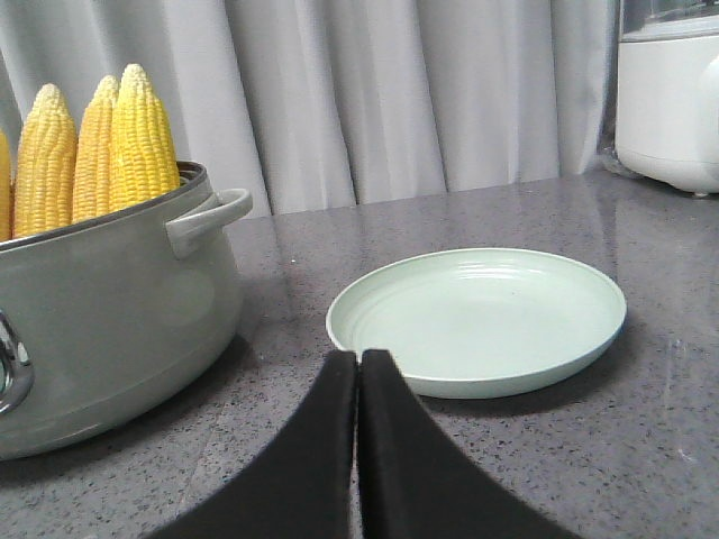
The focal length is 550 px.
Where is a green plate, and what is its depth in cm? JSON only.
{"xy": [483, 316], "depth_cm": 40.7}
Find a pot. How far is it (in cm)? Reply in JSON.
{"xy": [100, 303], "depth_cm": 30.7}
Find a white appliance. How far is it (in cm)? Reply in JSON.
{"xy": [667, 91], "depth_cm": 57.6}
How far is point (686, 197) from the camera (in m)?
0.607
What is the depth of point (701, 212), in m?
0.558
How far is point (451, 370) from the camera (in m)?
0.349
